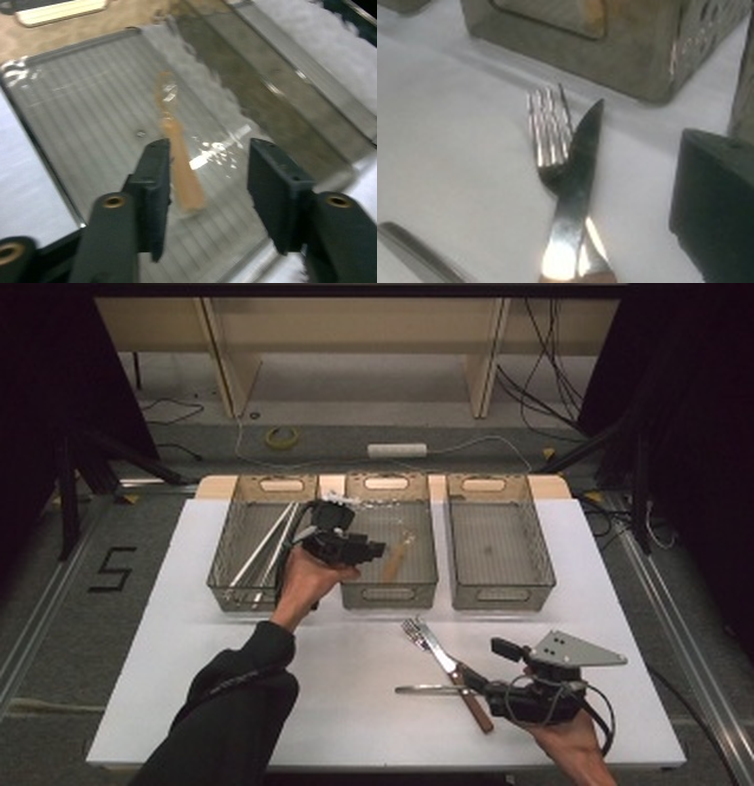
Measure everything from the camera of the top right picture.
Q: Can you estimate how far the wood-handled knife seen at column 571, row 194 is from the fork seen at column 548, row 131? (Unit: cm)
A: 5.0 centimeters.
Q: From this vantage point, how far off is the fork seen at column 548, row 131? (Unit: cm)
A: 26.2 centimeters.
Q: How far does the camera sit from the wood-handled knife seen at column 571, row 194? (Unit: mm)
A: 223 millimeters.
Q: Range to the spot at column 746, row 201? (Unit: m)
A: 0.086 meters.
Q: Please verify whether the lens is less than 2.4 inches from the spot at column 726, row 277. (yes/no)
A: No.
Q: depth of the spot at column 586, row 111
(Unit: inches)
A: 10.3 inches.
